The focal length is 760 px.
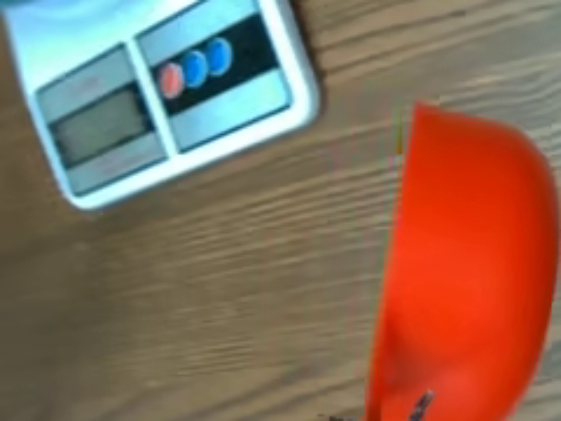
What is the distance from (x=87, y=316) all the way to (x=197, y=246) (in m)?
0.089

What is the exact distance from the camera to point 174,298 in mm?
380

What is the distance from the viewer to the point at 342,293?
32.1cm

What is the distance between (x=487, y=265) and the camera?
0.115 meters

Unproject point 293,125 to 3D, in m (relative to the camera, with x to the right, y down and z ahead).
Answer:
(0.006, -0.035, 0.310)

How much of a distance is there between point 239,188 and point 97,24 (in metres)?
0.098

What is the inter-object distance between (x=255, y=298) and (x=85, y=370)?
126mm

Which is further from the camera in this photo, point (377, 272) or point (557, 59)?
point (377, 272)

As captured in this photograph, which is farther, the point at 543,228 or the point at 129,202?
the point at 129,202

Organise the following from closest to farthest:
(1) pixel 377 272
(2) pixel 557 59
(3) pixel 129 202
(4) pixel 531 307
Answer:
(4) pixel 531 307
(2) pixel 557 59
(1) pixel 377 272
(3) pixel 129 202

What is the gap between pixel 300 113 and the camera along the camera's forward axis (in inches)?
12.05

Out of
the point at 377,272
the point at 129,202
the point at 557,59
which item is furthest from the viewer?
the point at 129,202

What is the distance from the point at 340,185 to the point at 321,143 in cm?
2.0

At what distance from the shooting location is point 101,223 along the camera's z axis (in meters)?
0.404

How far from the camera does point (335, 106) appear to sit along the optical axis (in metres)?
0.314

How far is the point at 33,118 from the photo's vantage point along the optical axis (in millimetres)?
392

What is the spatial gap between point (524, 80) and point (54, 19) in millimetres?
218

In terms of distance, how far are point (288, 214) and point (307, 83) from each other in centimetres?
6.1

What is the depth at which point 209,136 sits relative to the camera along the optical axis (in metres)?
0.333

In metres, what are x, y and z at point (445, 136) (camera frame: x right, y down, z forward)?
(0.028, -0.013, 0.127)

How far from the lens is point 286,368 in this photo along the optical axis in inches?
13.54

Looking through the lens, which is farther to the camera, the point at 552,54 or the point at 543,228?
the point at 552,54

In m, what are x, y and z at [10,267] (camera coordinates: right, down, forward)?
(-0.148, 0.032, 0.451)
